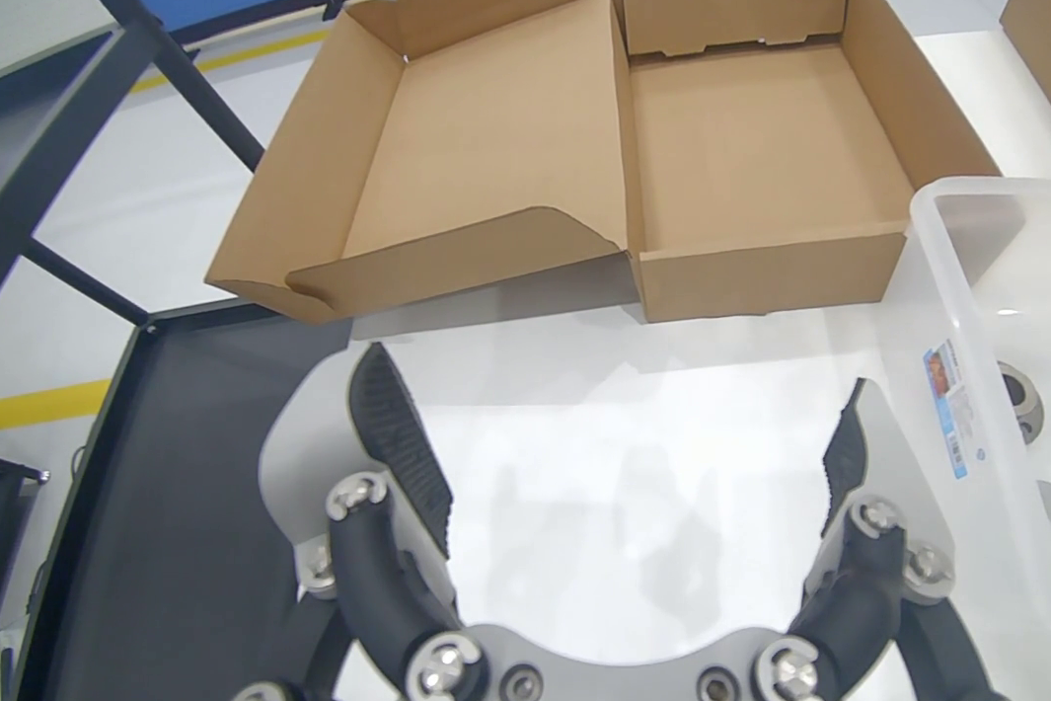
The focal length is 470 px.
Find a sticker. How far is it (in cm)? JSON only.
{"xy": [948, 389], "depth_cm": 19.7}
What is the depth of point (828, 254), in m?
0.246
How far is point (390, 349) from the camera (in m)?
0.315
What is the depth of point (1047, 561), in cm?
14.5
